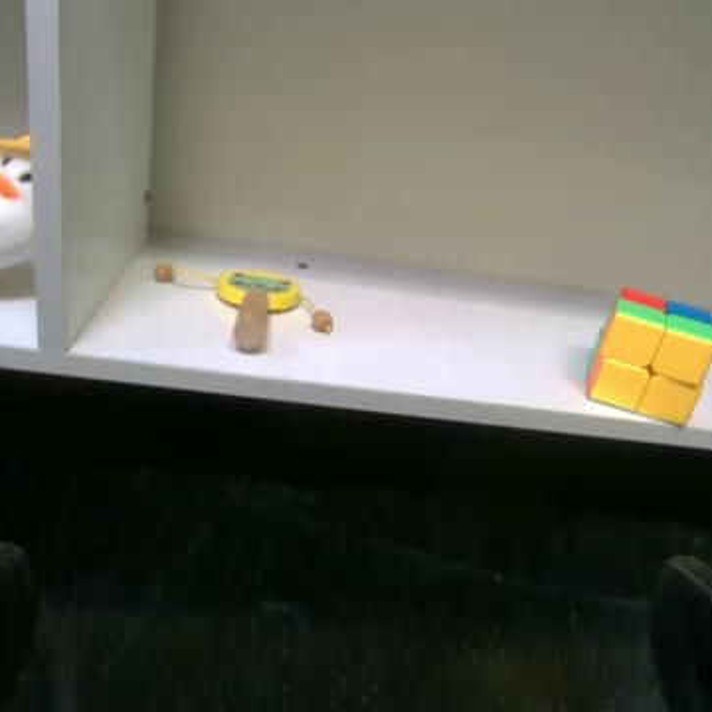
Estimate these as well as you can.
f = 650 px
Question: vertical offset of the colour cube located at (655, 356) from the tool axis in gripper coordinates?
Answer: down by 74 mm

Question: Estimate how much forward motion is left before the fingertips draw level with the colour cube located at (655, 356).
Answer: 210 mm

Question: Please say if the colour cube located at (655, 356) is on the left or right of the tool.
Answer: right

